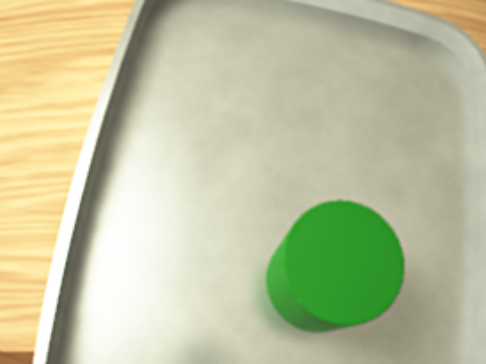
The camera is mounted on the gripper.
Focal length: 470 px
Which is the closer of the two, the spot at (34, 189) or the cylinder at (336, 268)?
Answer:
The cylinder at (336, 268)
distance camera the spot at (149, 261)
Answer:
0.202 metres
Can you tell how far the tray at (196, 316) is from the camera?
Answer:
0.195 metres
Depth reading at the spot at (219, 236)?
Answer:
0.209 metres
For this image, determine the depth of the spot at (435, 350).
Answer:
0.198 metres
